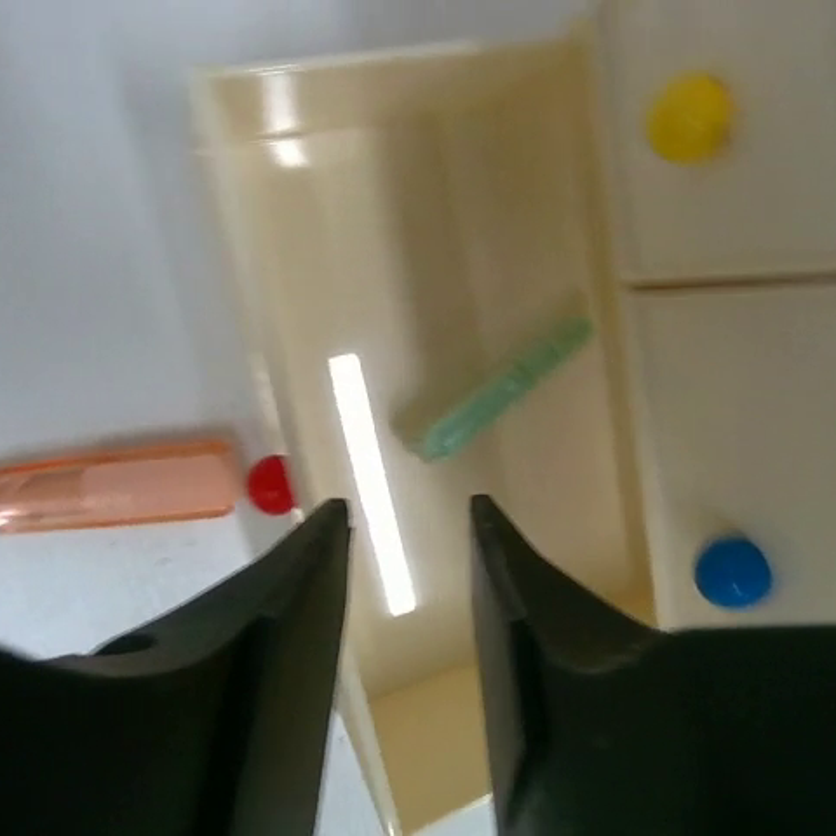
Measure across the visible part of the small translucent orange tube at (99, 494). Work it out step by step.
Real size ≈ 2.4 cm
Edge pixels: (95, 453), (103, 526)
Apparent size = sqrt((103 - 95)^2 + (526 - 453)^2) = 73 px
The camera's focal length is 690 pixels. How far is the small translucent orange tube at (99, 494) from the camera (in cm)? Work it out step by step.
Depth = focal length * real size / apparent size = 690 * 2.4 / 73 = 22.7 cm
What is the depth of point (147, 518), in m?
0.23
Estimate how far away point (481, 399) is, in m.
0.27
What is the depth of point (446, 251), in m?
0.26
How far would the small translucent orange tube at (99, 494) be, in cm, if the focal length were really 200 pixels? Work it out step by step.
Depth = focal length * real size / apparent size = 200 * 2.4 / 73 = 6.6 cm
